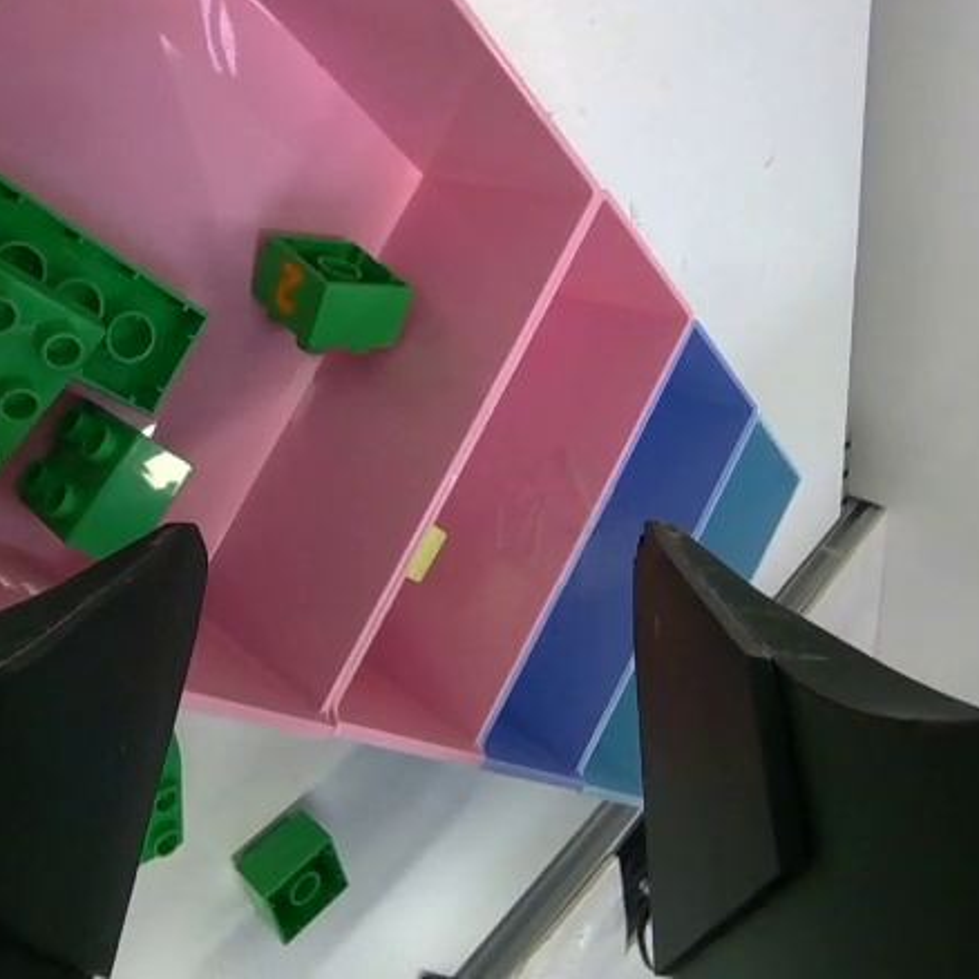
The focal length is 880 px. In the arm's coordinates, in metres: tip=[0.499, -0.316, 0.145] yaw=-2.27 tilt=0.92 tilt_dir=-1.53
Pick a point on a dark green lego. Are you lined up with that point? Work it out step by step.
Dark green lego: at (320, 287)
Spot straight below the gripper: (143, 438)
Gap right in the picture: about 0.053 m
Gap up in the picture: about 0.032 m
Picture right, in the arm's axes = (cos(yaw), sin(yaw)) = (cos(-2.27), sin(-2.27)) = (-0.644, -0.765)
Picture up, in the arm's axes = (-sin(yaw), cos(yaw)) = (0.765, -0.644)
Move = gap right * picture right + gap up * picture up = 0.053 * (-0.644, -0.765) + 0.032 * (0.765, -0.644) = (-0.010, -0.061) m
New position = tip + move = (0.499, -0.316) + (-0.010, -0.061) = (0.489, -0.377) m
Distance to move = sqrt((-0.010)^2 + (-0.061)^2) = 0.062 m
Lined up (within 0.02 m)? 0.062 >= 0.02, so no
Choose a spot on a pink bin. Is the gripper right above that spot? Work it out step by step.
Pink bin: at (202, 79)
Spot straight below the gripper: (143, 438)
Gap right in the picture: about 0.038 m
Gap up in the picture: about 0.084 m
Picture right, in the arm's axes = (cos(yaw), sin(yaw)) = (cos(-2.27), sin(-2.27)) = (-0.644, -0.765)
Picture up, in the arm's axes = (-sin(yaw), cos(yaw)) = (0.765, -0.644)
Move = gap right * picture right + gap up * picture up = 0.038 * (-0.644, -0.765) + 0.084 * (0.765, -0.644) = (0.040, -0.083) m
New position = tip + move = (0.499, -0.316) + (0.040, -0.083) = (0.539, -0.399) m
Distance to move = sqrt(0.040^2 + (-0.083)^2) = 0.092 m
Lined up (within 0.02 m)? 0.092 >= 0.02, so no
